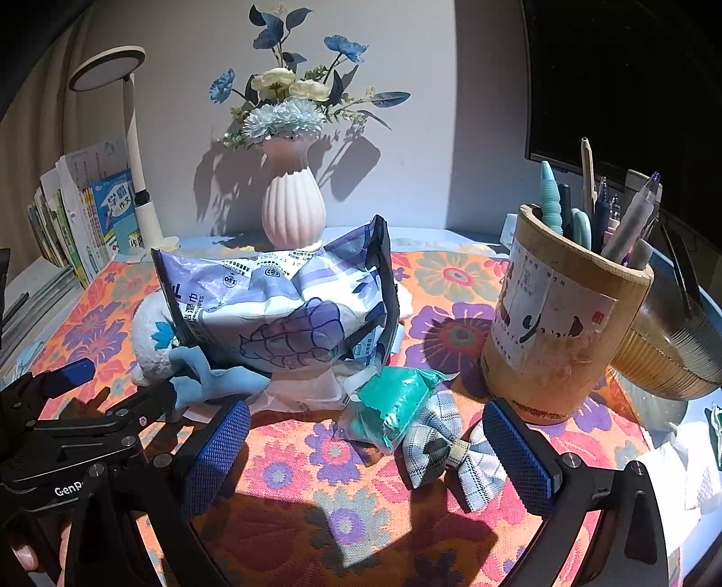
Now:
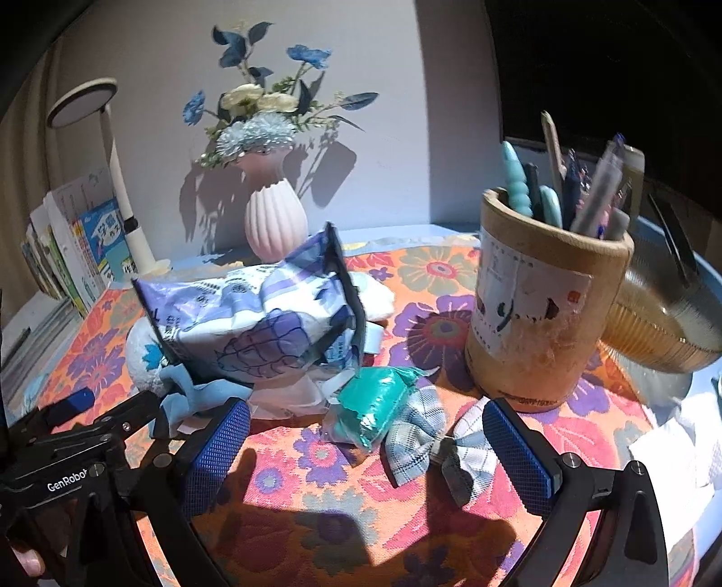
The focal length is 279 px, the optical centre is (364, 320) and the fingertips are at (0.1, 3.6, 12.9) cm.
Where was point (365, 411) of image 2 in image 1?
[388, 411]
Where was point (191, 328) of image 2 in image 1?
[216, 309]
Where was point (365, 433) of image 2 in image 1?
[387, 433]
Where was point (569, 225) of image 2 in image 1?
[600, 250]
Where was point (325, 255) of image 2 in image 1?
[368, 248]
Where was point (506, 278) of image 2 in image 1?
[536, 292]
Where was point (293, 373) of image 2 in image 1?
[318, 366]
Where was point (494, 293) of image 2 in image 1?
[522, 305]
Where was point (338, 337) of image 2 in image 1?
[368, 333]
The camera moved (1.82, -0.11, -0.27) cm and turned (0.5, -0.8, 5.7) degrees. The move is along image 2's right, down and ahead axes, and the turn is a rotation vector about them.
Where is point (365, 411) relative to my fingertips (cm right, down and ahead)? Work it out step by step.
In image 1: (388, 411)
Lens distortion: small
With the camera's turn undone = (388, 411) rotated by (-0.5, 0.8, -5.7) degrees = (401, 411)
Parallax in x = 401 - 365 = 36 px
Pixels from centre = 401 - 364 = 37 px
Depth = (focal length · move right - pixels from centre · move ahead) / parallax = (279 · 1.82 - 37 · (-0.27)) / 36 = (507.78 - (-9.99)) / 36 = 517.77 / 36 = 14.4 cm
Right of the camera ≈ 0.0 cm
Down from the camera ≈ 4.9 cm
From the fingertips = (right, down, depth) - fingertips = (0.0, 4.9, 14.4) - (0.1, 3.6, 12.9) = (-0.1, 1.3, 1.5) cm
Between the fingers? maybe
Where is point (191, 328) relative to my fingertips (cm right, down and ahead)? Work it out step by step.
In image 1: (216, 309)
Lens distortion: too large to triangulate
Estimated depth ≈ 11.0 cm
Right of the camera ≈ -7.9 cm
Down from the camera ≈ 0.4 cm
From the fingertips = (right, down, depth) - fingertips = (-7.9, 0.4, 11.0) - (0.1, 3.6, 12.9) = (-8.0, -3.2, -1.9) cm
Between the fingers? no
